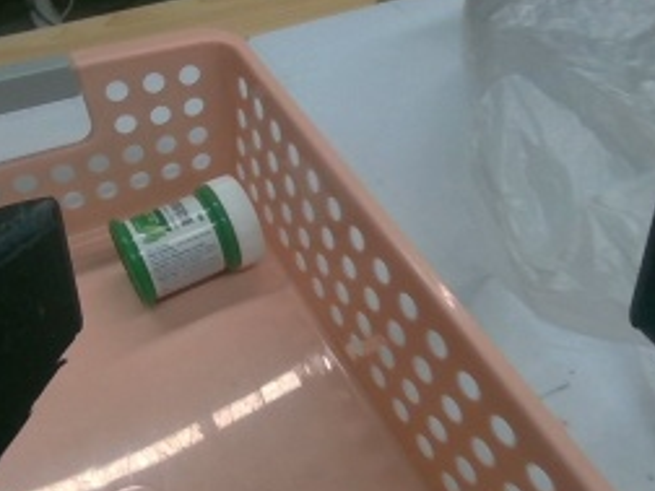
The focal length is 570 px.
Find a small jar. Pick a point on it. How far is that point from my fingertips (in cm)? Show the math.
Where the fingertips would meet: pixel (353, 227), depth ≈ 10.8 cm
Small jar: pixel (191, 240), depth ≈ 22.7 cm
Forward = object depth - fingertip depth = 22.7 - 10.8 = 11.9 cm
Right of the fingertips ≈ -6.0 cm
Down from the fingertips ≈ 0.0 cm
Distance = sqrt(forward^2 + right^2 + down^2) = sqrt(11.9^2 + (-6.0)^2 + 0.0^2) = 13.3 cm
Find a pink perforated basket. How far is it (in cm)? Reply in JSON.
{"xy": [292, 416], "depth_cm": 22.0}
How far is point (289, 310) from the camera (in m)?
0.25
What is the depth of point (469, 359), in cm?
15.7
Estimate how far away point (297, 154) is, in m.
0.21
